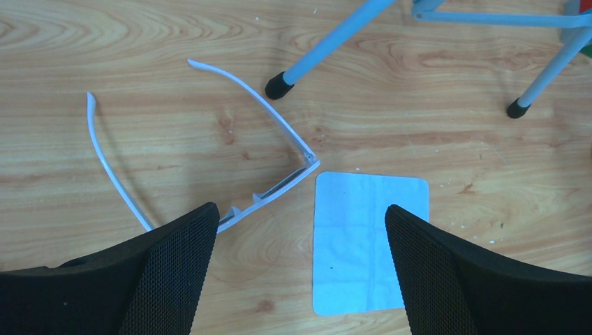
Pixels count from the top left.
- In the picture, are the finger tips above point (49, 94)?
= no
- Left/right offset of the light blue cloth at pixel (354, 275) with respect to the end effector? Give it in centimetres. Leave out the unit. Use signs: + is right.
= +5.4
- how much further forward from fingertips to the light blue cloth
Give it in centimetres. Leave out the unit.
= 3.4
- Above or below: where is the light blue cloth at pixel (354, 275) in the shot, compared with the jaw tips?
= below
